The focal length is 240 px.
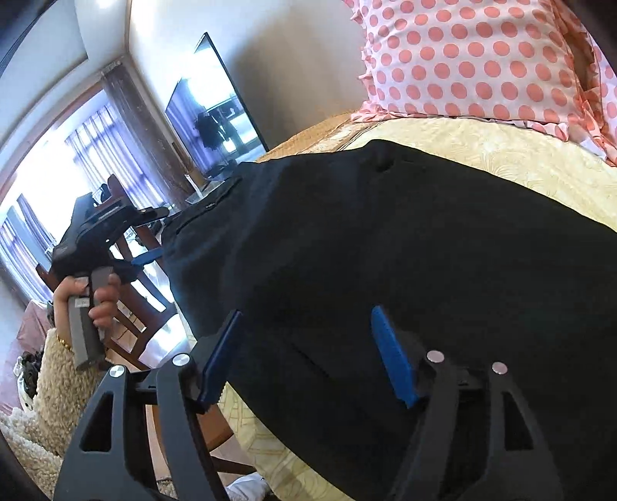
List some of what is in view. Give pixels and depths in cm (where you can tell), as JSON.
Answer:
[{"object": "black cloth", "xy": [385, 239], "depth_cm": 16.7}, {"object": "dark television", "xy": [216, 111]}]

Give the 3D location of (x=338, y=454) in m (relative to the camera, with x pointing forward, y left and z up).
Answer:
(0.081, -0.014, -0.095)

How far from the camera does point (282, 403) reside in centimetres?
11.4

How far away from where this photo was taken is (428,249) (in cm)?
14.6

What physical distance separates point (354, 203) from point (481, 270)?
0.123 m

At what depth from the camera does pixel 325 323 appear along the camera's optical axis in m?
0.144

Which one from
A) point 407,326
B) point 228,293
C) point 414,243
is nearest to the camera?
point 407,326

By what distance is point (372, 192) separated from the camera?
208mm

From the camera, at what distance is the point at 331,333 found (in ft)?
0.448

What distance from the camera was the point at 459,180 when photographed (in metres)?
0.176

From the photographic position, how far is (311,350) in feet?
0.437

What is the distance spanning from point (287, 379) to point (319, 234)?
117 millimetres

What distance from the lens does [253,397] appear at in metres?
0.122

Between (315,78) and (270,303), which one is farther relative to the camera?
(315,78)

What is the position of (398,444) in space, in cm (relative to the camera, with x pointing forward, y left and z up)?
(7.5, -4.1, -8.6)

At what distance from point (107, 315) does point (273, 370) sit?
0.805 ft

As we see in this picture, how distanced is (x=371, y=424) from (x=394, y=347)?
1.76 inches

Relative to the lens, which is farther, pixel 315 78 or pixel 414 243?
pixel 315 78
